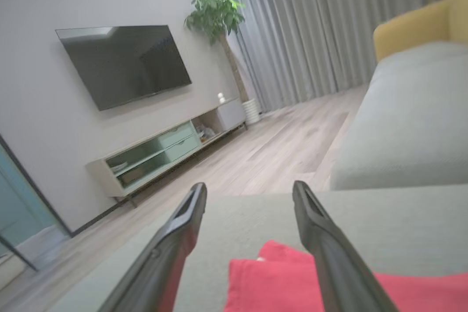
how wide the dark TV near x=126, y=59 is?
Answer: 0.71 metres
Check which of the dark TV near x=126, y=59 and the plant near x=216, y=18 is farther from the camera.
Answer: the plant
